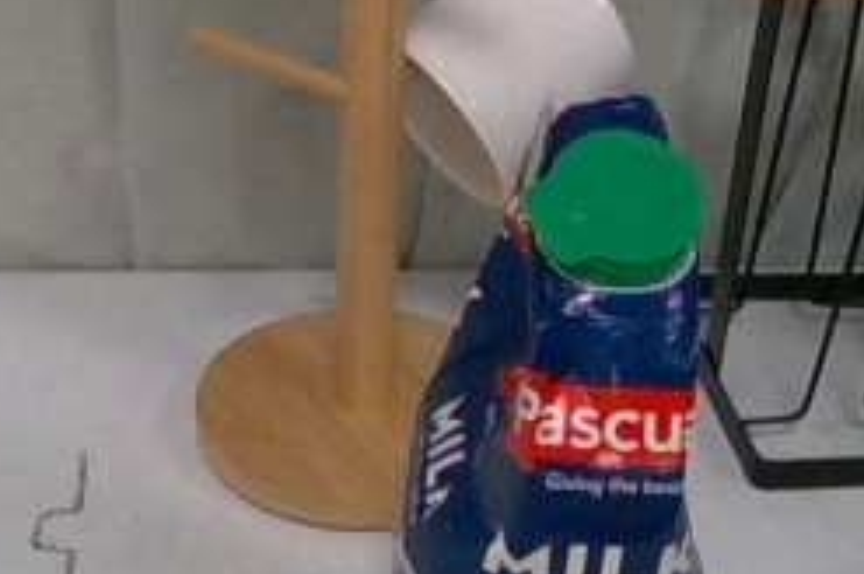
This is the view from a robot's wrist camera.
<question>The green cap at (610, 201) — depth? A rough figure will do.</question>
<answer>26 cm</answer>
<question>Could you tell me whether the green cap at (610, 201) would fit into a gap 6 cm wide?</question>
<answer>yes</answer>
